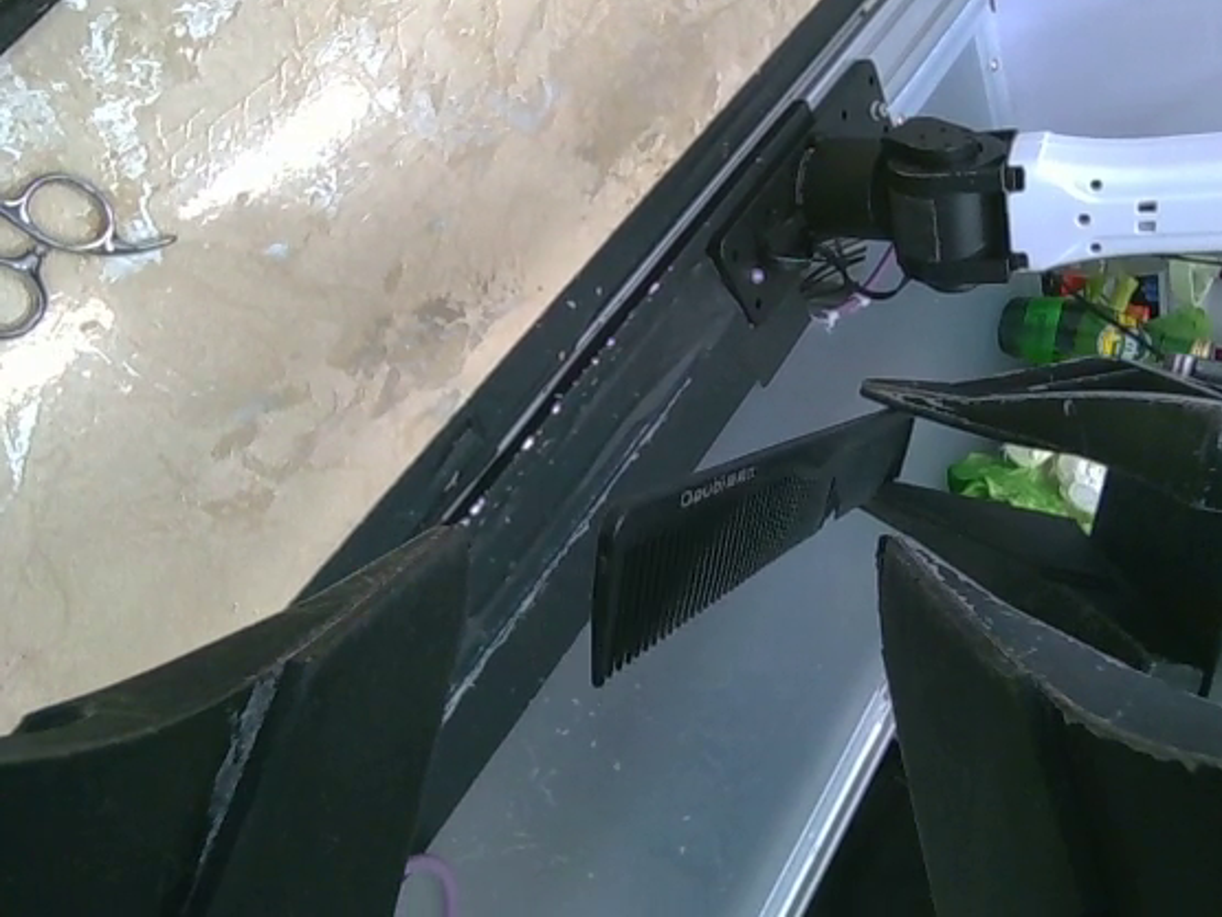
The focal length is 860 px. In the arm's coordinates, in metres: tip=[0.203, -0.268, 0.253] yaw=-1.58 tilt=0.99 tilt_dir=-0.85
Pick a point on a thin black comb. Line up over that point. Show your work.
Thin black comb: at (675, 548)
Going straight down, the gripper lands at: (176, 349)
Gap right in the picture ≈ 0.023 m
Gap up in the picture ≈ -0.017 m
Picture right, in the arm's axes = (cos(yaw), sin(yaw)) = (cos(-1.58), sin(-1.58)) = (-0.009, -1.000)
Picture up, in the arm's axes = (-sin(yaw), cos(yaw)) = (1.000, -0.009)
Move = gap right × picture right + gap up × picture up = 0.023 × (-0.009, -1.000) + (-0.017) × (1.000, -0.009) = (-0.017, -0.023) m
New position = tip + move = (0.203, -0.268) + (-0.017, -0.023) = (0.186, -0.291) m
Distance to move = √((-0.017)² + (-0.023)²) = 0.029 m
Already lined up (within 0.02 m)? 0.029 ≥ 0.02, so no
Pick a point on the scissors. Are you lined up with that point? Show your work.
Scissors: at (100, 240)
Going straight down, the gripper lands at: (176, 349)
Gap right in the picture ≈ -0.018 m
Gap up in the picture ≈ 0.039 m
Picture right, in the arm's axes = (cos(yaw), sin(yaw)) = (cos(-1.58), sin(-1.58)) = (-0.009, -1.000)
Picture up, in the arm's axes = (-sin(yaw), cos(yaw)) = (1.000, -0.009)
Move = gap right × picture right + gap up × picture up = -0.018 × (-0.009, -1.000) + 0.039 × (1.000, -0.009) = (0.039, 0.018) m
New position = tip + move = (0.203, -0.268) + (0.039, 0.018) = (0.242, -0.250) m
Distance to move = √(0.039² + 0.018²) = 0.043 m
Lined up (within 0.02 m)? 0.043 ≥ 0.02, so no
